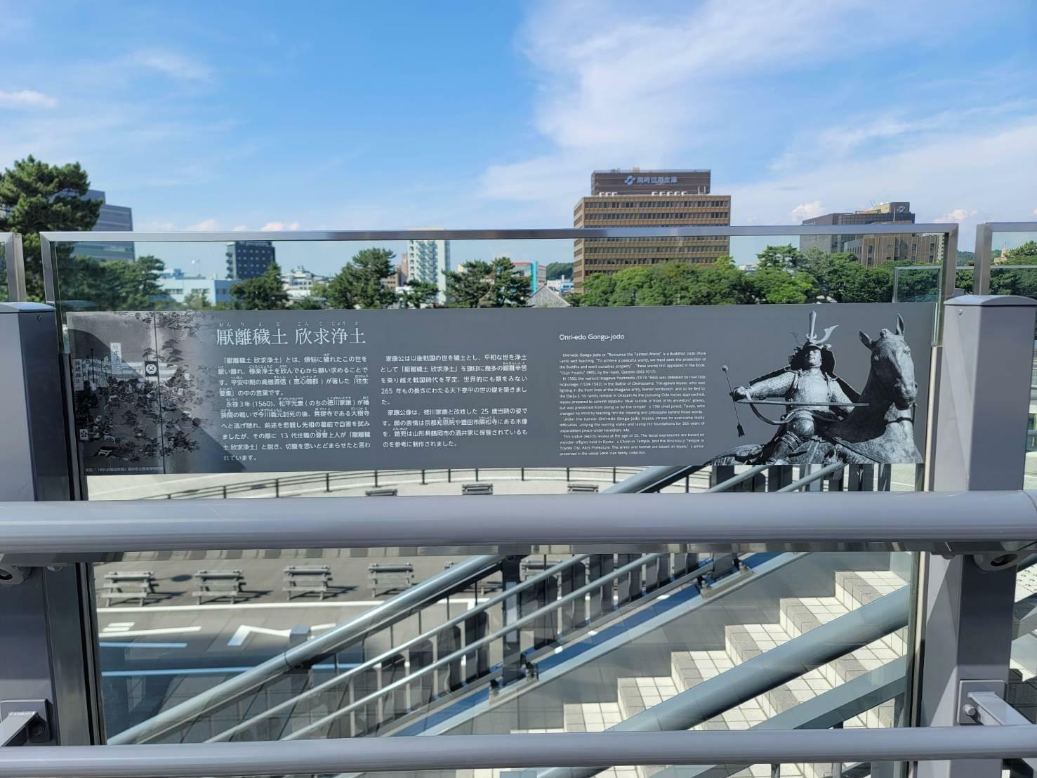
| the glass panel at [526, 258] major axis length | 1.174 metres |
| the dark gray sign board at [497, 390] tip-to-tip length | 1.117 metres |
| true distance the glass panel at [526, 258] to the dark gray sign board at [497, 390] | 0.190 metres |
